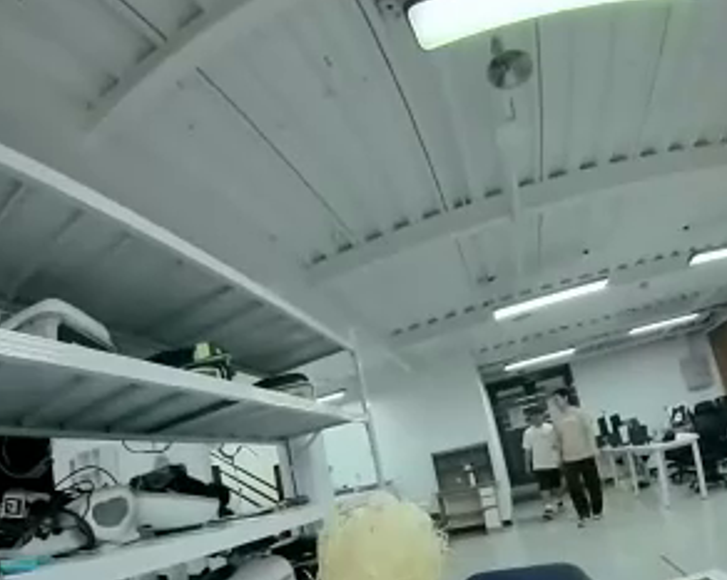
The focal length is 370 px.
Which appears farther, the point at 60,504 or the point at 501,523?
the point at 501,523

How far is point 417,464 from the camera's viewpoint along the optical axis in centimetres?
451.3

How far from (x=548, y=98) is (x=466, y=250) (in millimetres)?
1556

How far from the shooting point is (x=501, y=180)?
281.0cm

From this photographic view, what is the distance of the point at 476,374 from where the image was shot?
15.665 ft

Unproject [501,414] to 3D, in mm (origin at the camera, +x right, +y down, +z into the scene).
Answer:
(1943, 1637, 4844)

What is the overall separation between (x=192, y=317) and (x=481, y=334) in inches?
165.12

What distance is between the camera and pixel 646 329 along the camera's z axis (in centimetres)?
456.7

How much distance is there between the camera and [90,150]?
64.96 inches

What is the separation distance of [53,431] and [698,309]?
21.328ft

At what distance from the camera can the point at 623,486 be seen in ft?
14.067

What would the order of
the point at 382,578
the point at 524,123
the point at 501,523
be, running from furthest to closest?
the point at 501,523 > the point at 524,123 > the point at 382,578

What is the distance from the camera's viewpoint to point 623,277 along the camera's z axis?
13.423 ft

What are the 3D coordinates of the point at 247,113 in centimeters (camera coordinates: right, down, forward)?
(-58.1, -93.7, 198.8)

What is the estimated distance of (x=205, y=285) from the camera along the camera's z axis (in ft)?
4.389

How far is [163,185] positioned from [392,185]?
1.440m

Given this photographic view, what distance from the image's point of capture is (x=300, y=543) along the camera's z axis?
138.6 cm

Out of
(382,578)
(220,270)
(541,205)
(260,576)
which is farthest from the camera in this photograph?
(541,205)

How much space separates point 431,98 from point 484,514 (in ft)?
14.919

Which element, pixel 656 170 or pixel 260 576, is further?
pixel 656 170

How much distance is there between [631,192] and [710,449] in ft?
10.526

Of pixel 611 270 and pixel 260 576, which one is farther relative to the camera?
pixel 611 270

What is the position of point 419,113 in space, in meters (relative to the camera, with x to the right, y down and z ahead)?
(0.307, -1.020, 2.222)
